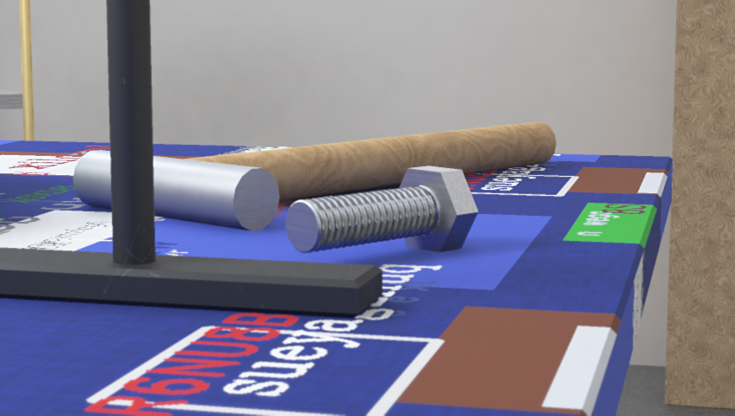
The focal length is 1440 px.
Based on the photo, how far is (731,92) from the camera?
250.9 centimetres

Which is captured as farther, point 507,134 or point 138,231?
point 507,134

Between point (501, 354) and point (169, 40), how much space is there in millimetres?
2702

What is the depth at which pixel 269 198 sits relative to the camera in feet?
2.013

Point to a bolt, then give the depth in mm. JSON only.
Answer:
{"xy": [390, 214], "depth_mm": 537}

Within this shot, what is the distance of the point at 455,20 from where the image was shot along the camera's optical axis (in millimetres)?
2892

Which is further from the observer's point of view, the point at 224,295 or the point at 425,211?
the point at 425,211

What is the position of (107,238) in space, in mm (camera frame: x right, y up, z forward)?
(-106, -13, 589)

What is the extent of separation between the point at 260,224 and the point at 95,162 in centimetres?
10.0

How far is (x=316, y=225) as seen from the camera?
51.3 centimetres

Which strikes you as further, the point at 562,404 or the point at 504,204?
the point at 504,204

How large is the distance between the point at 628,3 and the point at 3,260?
2.460 m

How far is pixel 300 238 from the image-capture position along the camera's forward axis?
0.520m

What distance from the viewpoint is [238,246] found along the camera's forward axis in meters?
0.570

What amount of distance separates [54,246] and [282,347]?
0.196 metres

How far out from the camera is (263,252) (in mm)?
556

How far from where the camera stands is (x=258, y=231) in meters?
0.606

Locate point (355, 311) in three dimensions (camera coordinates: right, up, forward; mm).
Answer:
(-4, -31, 438)
